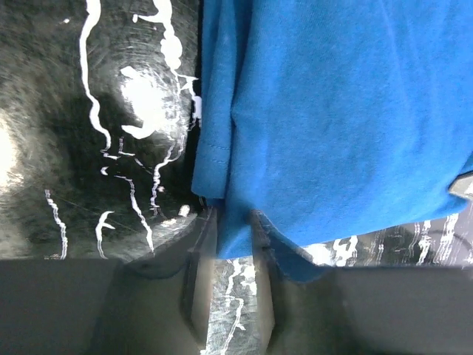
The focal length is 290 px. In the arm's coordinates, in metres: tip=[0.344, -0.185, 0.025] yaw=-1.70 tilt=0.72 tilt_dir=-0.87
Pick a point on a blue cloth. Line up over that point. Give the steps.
Blue cloth: at (337, 132)
Where the gripper would land: (233, 217)
Error right in the image ≈ 0.058 m
Error up in the image ≈ 0.041 m
Image right, in the arm's axes = (cos(yaw), sin(yaw)) = (cos(-1.70), sin(-1.70)) = (-0.129, -0.992)
Image up, in the arm's axes = (-sin(yaw), cos(yaw)) = (0.992, -0.129)
Move = error right × image right + error up × image up = 0.058 × (-0.129, -0.992) + 0.041 × (0.992, -0.129) = (0.033, -0.063) m
Target = tip + move = (0.344, -0.185) + (0.033, -0.063) = (0.377, -0.248) m
Distance to move = √(0.033² + (-0.063)²) = 0.071 m
Already lined up (within 0.02 m)? 0.071 ≥ 0.02, so no
